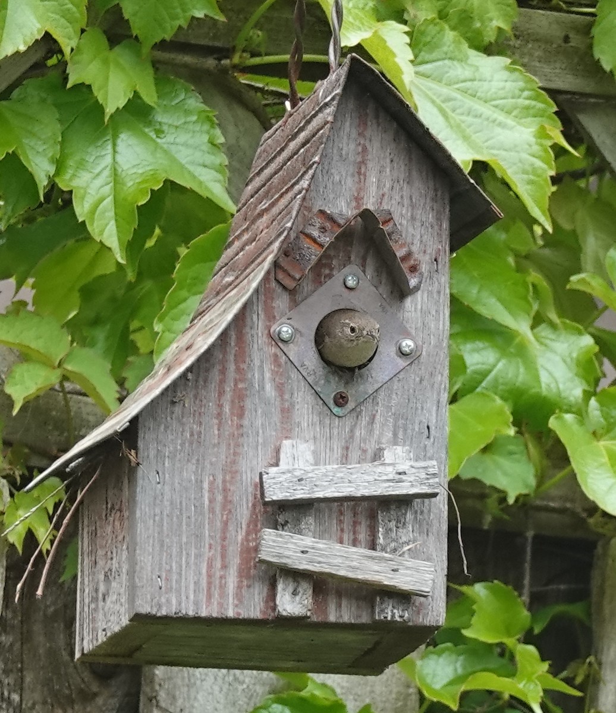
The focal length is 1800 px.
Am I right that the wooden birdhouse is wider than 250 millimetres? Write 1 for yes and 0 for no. 0
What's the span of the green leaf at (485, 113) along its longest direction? Estimated 134 millimetres.
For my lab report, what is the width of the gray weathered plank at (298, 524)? Close to 15 millimetres.
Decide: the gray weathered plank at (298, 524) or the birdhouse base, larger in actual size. It'd be the birdhouse base.
